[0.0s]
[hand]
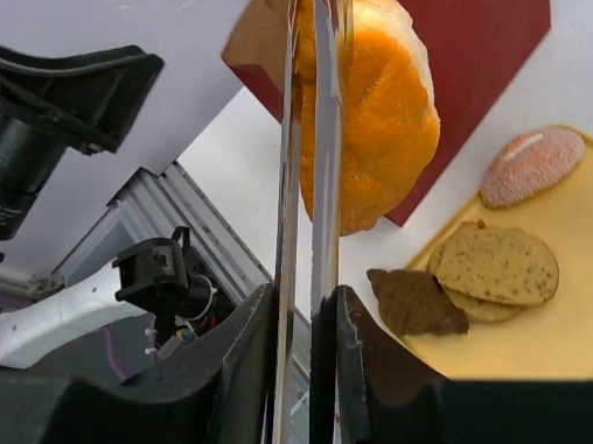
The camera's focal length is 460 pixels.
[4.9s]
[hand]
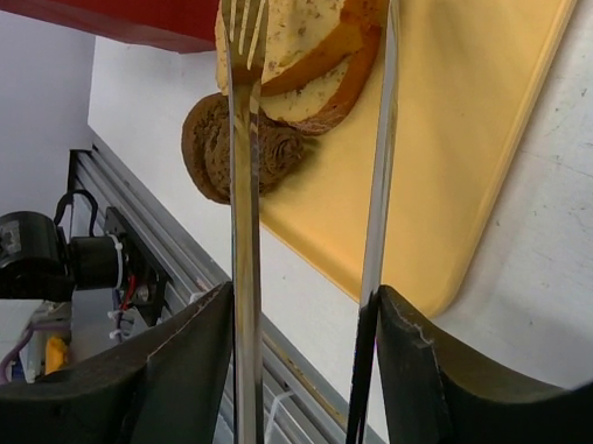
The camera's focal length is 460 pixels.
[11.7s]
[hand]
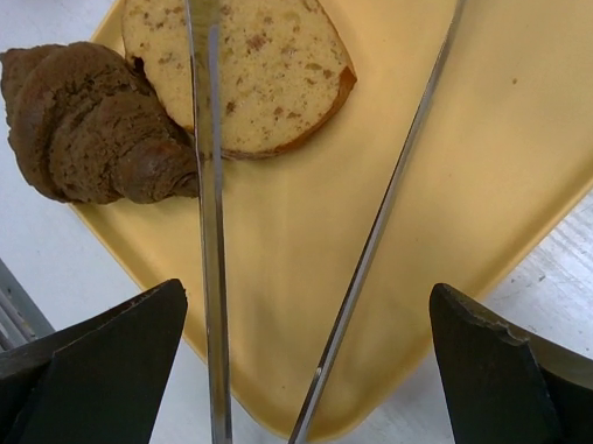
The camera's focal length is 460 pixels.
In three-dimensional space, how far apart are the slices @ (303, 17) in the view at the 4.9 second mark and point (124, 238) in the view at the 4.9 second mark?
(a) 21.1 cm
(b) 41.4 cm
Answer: (b) 41.4 cm
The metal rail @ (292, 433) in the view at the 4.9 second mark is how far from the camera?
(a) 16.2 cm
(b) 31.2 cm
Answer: (b) 31.2 cm
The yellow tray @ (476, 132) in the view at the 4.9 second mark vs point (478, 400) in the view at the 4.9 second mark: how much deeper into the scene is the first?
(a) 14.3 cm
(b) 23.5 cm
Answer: (a) 14.3 cm
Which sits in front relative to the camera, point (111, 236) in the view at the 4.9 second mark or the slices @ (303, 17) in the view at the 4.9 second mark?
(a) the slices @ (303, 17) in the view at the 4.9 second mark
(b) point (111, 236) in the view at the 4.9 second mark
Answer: (a) the slices @ (303, 17) in the view at the 4.9 second mark
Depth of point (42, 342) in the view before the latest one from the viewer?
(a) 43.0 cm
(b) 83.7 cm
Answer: (b) 83.7 cm
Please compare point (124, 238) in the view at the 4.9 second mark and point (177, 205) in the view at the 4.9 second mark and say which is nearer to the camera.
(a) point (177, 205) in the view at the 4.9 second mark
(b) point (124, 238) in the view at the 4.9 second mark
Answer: (a) point (177, 205) in the view at the 4.9 second mark
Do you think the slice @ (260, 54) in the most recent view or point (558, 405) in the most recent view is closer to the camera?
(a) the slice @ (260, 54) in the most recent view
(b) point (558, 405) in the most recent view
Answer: (b) point (558, 405) in the most recent view
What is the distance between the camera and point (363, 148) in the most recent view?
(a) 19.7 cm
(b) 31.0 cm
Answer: (a) 19.7 cm
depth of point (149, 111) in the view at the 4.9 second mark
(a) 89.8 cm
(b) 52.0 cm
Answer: (b) 52.0 cm
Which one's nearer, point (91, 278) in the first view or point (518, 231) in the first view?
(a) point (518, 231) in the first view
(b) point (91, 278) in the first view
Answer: (a) point (518, 231) in the first view
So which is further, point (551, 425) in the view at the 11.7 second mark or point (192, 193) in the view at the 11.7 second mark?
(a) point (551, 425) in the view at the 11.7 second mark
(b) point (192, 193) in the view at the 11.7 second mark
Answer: (b) point (192, 193) in the view at the 11.7 second mark
